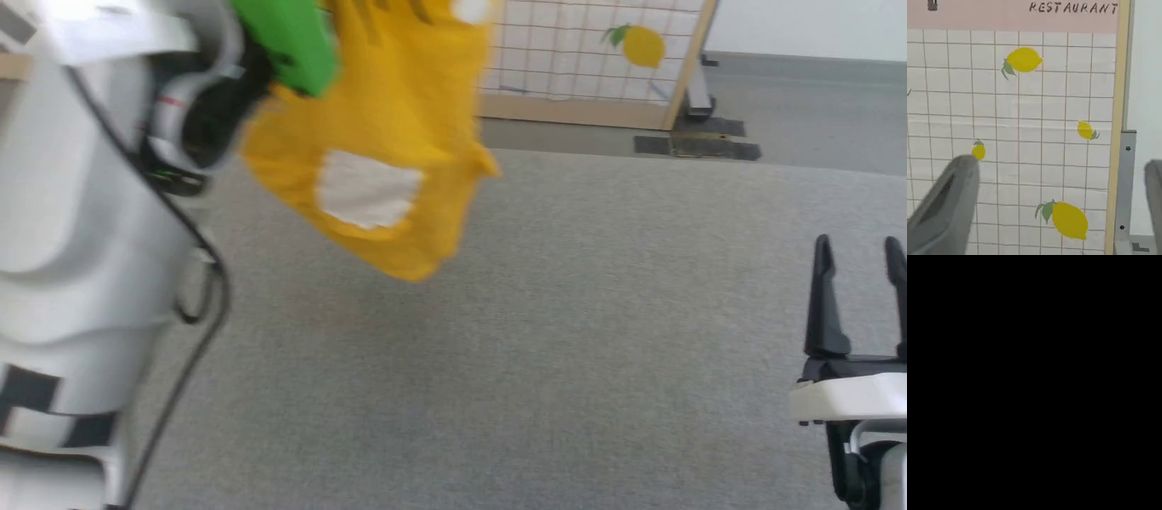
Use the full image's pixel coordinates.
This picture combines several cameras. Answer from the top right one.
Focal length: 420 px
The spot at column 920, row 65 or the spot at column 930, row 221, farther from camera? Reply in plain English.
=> Comparing the spot at column 920, row 65 with the spot at column 930, row 221, the object at greater depth is the spot at column 920, row 65.
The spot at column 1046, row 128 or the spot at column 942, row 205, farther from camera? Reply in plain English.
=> Comparing the spot at column 1046, row 128 with the spot at column 942, row 205, the object at greater depth is the spot at column 1046, row 128.
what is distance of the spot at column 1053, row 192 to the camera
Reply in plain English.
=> The z-distance from the camera to the spot at column 1053, row 192 is 90.5cm.
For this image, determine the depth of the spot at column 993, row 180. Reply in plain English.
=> Seen from the camera, the spot at column 993, row 180 lies at a depth of 91.5cm.
